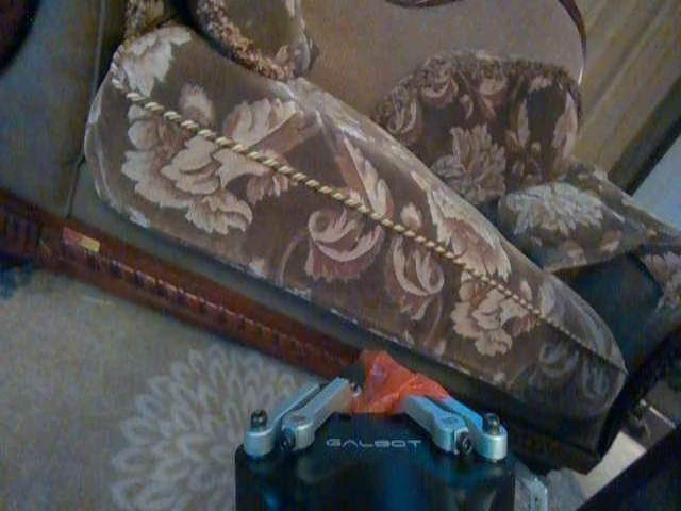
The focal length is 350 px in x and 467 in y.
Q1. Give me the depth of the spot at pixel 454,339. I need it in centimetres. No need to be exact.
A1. 72 centimetres from the camera.

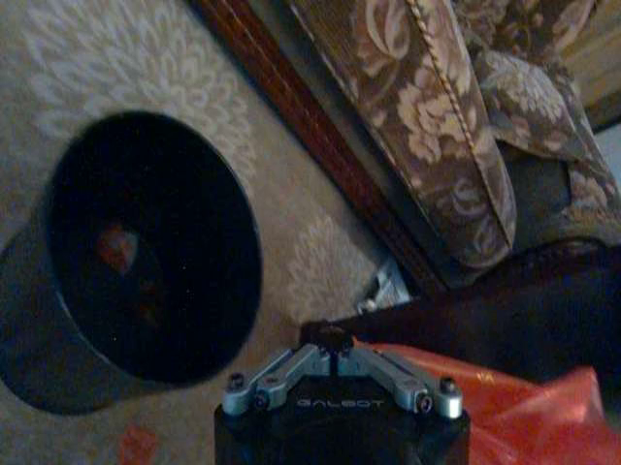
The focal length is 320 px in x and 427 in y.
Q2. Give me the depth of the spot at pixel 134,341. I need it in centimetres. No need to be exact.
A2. 47 centimetres from the camera.

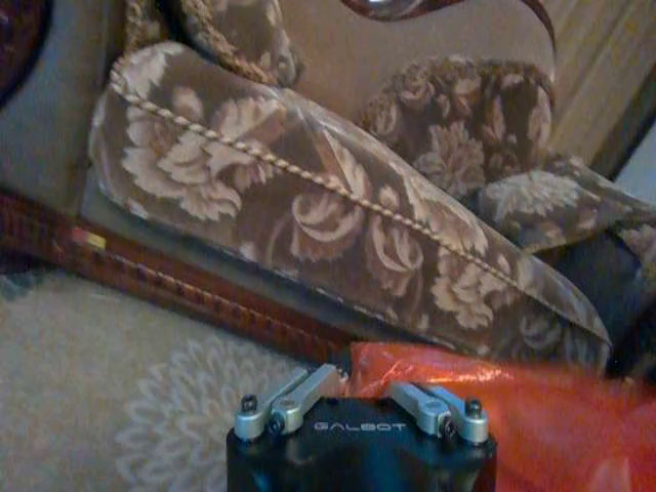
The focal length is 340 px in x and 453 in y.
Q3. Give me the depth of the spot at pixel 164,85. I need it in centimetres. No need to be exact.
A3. 54 centimetres from the camera.

